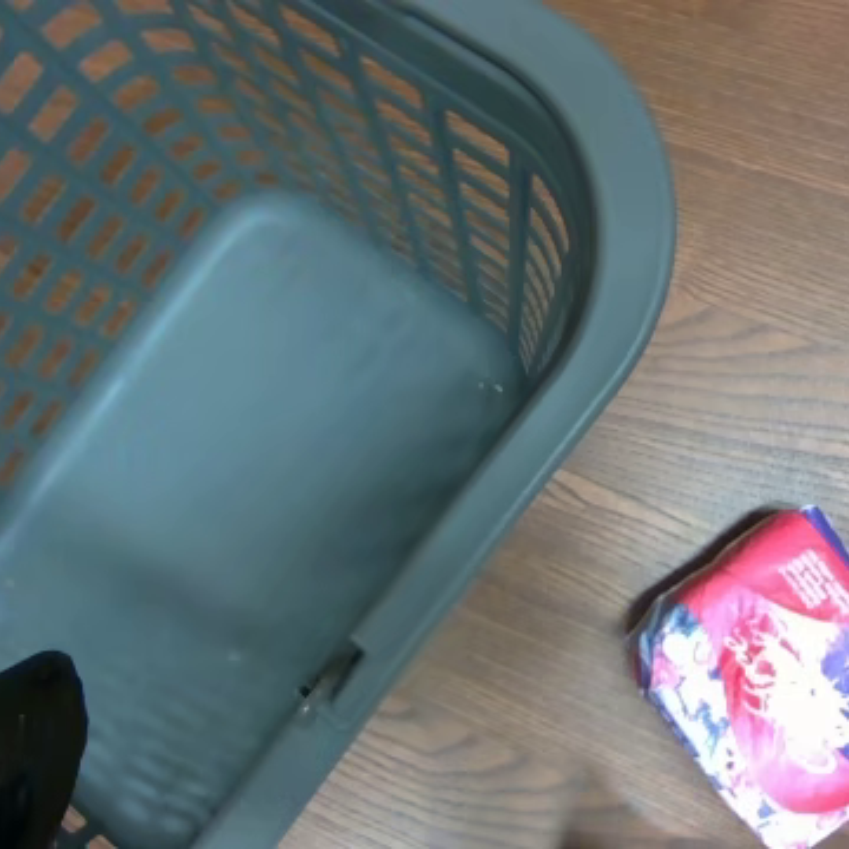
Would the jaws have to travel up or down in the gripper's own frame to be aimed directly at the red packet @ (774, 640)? down
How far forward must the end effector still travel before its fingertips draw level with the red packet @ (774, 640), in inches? 8.7 in
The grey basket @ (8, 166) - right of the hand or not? no
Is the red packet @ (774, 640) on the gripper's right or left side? right
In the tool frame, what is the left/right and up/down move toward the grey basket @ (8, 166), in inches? 8.1 in to the left, 1.1 in up
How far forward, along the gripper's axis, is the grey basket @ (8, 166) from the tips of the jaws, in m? 0.286 m
